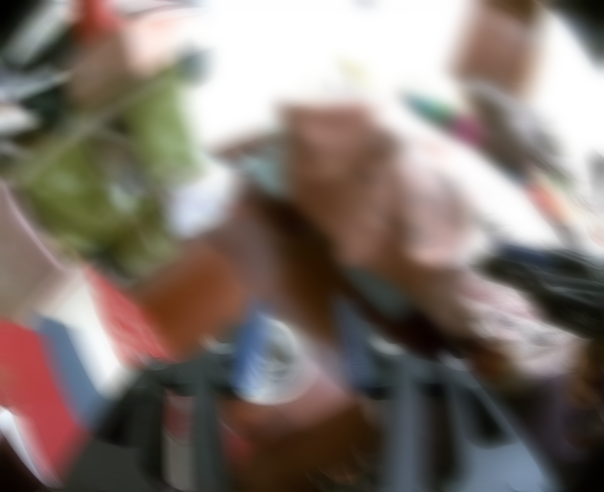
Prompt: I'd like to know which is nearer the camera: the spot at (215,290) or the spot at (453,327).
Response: The spot at (453,327).

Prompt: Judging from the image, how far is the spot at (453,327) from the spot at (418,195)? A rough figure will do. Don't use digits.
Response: Twenty-six centimetres.

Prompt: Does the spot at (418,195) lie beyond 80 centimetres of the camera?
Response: No.

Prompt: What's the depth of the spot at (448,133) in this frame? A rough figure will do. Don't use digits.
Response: Sixty-five centimetres.

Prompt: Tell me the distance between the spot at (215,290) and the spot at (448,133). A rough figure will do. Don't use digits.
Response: Ninety-seven centimetres.

